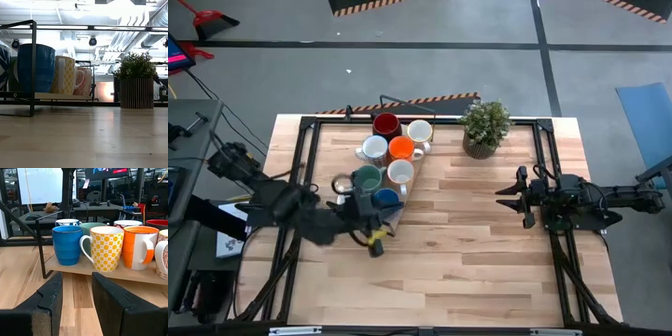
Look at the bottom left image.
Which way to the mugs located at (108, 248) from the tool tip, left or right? right
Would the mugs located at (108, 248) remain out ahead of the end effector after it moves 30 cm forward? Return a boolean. False
